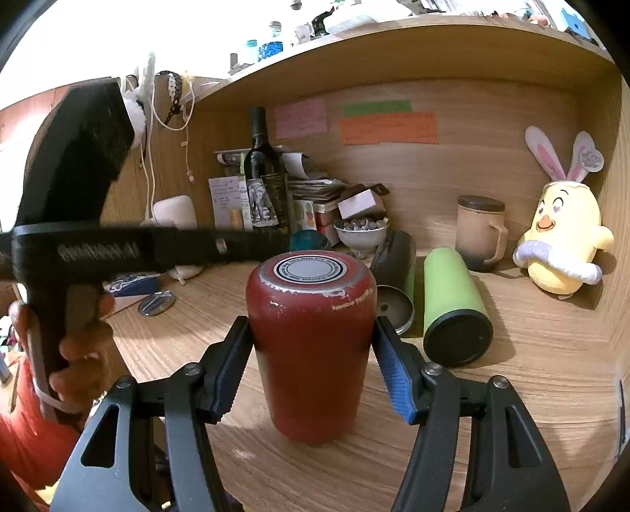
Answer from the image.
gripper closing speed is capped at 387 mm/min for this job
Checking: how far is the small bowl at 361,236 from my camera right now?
About 44 centimeters
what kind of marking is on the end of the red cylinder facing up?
a round label with dark and light rings
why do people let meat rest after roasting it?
resting helps the meat hold on to its juices when you cut it.
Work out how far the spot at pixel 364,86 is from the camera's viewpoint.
About 40 centimeters
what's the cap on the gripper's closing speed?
387 mm/min
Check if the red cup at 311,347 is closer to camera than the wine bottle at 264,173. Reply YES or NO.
YES
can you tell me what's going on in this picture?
a gripper is reaching around a red cylinder on a wooden desk, with a bottle, a mug, a plush toy and other clutter behind it, while a hand holds a black handle on the left.
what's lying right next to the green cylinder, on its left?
a dark cylinder lying on its side
